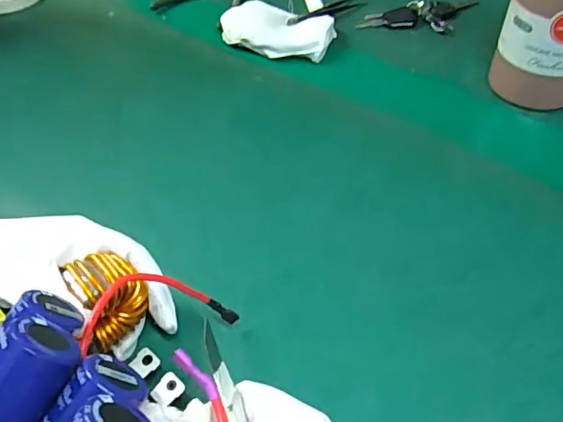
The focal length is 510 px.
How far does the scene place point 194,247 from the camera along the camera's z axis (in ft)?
1.323

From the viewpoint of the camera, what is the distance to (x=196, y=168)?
0.456 m

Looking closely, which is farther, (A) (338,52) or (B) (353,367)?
(A) (338,52)

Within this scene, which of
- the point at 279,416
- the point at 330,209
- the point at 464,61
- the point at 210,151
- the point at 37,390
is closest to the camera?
the point at 37,390

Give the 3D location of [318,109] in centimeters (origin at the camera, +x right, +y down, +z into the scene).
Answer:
(3.5, -9.4, 47.7)

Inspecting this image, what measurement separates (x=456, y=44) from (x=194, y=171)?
0.349 m

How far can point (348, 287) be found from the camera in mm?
360

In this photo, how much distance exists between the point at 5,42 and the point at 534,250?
24.12 inches

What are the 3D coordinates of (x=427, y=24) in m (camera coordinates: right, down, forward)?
(0.176, -0.224, 0.613)

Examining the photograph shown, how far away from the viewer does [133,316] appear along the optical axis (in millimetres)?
320

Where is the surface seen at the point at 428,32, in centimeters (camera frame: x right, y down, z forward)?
(17.5, -21.3, 60.6)

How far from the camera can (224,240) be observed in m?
0.403

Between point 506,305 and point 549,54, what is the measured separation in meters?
0.250

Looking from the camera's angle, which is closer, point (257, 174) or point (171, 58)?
point (257, 174)

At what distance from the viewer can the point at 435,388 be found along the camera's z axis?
311 mm

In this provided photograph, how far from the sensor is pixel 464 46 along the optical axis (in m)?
0.586

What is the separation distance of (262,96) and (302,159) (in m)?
0.108

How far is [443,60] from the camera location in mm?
571

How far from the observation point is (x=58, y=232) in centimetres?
31.5

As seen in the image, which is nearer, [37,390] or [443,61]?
[37,390]

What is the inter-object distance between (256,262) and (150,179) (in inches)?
5.43

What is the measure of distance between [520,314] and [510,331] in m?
0.017

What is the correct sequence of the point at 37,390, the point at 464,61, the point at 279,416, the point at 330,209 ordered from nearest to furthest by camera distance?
the point at 37,390 → the point at 279,416 → the point at 330,209 → the point at 464,61
